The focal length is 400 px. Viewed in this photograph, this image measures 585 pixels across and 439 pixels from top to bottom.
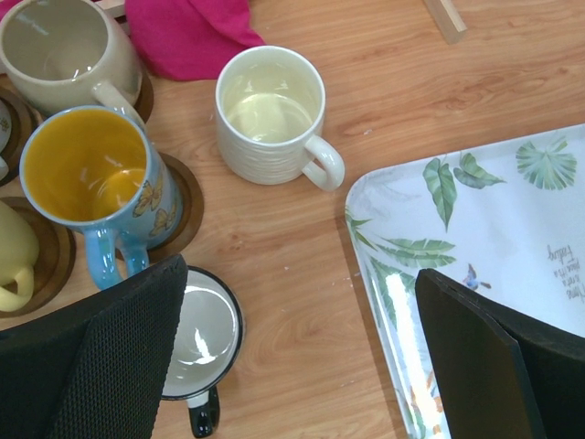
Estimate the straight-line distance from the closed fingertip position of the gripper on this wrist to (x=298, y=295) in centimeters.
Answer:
23.4

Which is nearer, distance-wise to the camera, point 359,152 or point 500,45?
point 359,152

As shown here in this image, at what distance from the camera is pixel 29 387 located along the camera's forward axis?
0.065 metres

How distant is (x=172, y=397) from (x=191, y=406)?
1.6cm

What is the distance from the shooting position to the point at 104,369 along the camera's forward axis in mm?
90

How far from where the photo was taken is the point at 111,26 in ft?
1.042

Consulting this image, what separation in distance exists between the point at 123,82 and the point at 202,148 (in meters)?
0.095

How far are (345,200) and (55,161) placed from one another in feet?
0.834

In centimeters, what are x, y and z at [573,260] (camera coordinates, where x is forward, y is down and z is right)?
(39.7, 4.2, 29.1)

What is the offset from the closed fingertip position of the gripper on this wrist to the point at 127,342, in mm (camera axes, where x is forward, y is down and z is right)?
(-49, 11, -45)

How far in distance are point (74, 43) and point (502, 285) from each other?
17.83 inches

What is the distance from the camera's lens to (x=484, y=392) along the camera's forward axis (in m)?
0.091

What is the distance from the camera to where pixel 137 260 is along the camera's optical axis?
0.338m

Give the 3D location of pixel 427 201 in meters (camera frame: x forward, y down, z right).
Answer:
(0.403, -0.018, 0.139)

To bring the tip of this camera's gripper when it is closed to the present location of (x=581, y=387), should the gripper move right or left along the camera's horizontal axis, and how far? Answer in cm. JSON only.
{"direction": "right", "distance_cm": 4.1}

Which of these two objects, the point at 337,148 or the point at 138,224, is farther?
the point at 337,148

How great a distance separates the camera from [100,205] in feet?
1.146

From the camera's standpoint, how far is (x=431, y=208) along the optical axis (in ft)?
1.317

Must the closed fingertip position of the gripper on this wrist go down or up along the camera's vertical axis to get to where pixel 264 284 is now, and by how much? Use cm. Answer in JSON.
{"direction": "down", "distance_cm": 4.2}

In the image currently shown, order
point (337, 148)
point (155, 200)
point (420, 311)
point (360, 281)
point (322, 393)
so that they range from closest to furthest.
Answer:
point (420, 311) → point (155, 200) → point (322, 393) → point (360, 281) → point (337, 148)

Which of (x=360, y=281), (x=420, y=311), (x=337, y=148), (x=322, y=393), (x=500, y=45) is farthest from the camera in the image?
(x=500, y=45)

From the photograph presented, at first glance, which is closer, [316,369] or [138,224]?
[138,224]

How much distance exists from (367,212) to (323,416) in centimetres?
19.6

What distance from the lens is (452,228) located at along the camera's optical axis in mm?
397

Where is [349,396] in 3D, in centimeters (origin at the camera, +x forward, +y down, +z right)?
(35.8, 16.3, 5.3)

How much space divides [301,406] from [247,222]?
0.582 ft

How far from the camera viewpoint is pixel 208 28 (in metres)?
0.389
